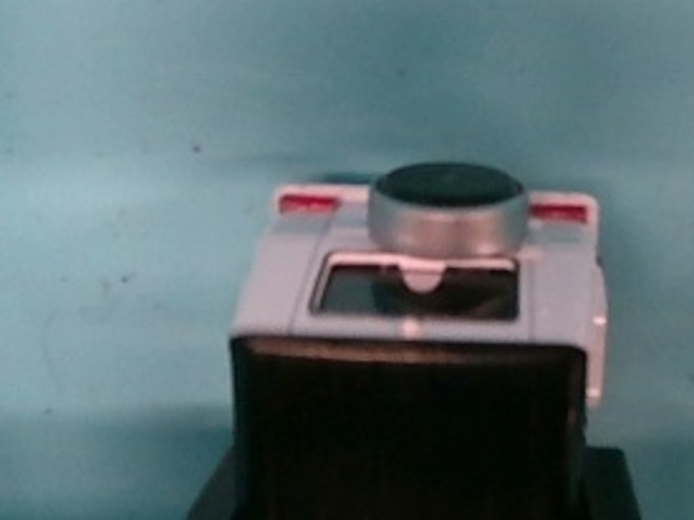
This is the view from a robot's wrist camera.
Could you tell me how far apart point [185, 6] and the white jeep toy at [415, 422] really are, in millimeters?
77 mm.

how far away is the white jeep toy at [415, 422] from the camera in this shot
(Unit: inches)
4.8 in.

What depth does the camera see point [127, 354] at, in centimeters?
18.1 cm.

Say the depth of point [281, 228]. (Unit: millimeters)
145 mm.

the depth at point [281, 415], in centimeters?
12.5 cm.

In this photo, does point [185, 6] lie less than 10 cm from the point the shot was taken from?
No.

